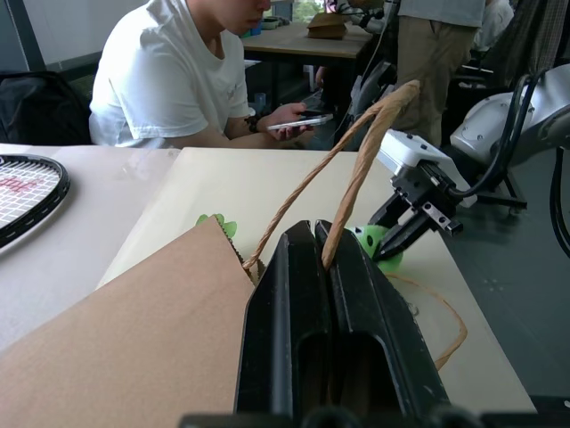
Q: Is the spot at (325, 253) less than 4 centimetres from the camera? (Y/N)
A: N
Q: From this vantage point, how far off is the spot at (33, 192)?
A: roughly 46.0 centimetres
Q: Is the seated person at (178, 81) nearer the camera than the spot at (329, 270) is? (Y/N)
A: N
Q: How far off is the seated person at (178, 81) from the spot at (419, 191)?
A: roughly 58.8 centimetres
